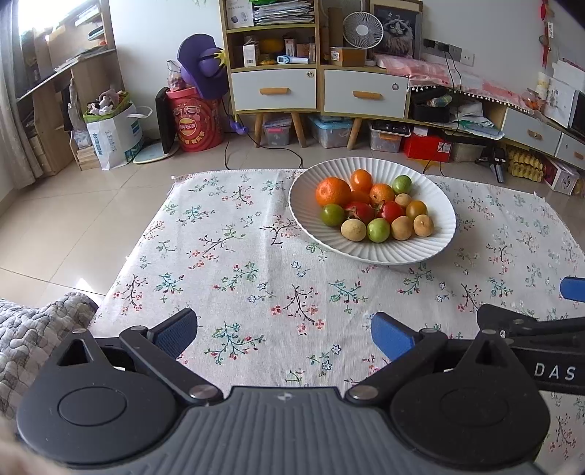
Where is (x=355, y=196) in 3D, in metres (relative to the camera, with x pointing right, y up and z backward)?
(0.087, 0.065, -0.322)

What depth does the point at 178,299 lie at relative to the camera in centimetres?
27.4

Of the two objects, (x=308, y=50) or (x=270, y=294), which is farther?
(x=308, y=50)

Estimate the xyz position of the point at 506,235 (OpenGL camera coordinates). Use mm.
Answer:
(338, 22, -312)

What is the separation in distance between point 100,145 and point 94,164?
0.217 meters

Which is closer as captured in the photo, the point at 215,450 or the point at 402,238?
the point at 215,450

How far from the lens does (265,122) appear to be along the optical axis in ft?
3.799

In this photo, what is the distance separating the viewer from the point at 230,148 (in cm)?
124.1

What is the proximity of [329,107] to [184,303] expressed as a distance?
3.407ft

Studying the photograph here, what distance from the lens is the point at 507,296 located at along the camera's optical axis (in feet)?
0.790

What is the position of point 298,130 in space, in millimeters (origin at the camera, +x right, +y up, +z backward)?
(62, 539, -1145)

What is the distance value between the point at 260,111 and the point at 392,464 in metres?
1.225

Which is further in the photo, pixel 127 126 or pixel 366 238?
pixel 127 126

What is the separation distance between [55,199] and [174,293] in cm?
151.6

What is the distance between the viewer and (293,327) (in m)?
0.246

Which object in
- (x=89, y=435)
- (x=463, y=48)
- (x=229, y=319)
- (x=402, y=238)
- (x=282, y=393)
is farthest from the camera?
(x=463, y=48)

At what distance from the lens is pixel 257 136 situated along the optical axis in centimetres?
119.0

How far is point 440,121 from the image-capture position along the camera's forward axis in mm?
956

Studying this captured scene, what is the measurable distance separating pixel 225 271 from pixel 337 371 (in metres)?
0.161

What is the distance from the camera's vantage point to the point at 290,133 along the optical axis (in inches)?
47.49

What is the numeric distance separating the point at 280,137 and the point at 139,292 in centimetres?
108.3

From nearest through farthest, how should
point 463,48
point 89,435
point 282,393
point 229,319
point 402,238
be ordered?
1. point 89,435
2. point 282,393
3. point 229,319
4. point 402,238
5. point 463,48

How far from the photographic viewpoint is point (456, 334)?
0.220 meters
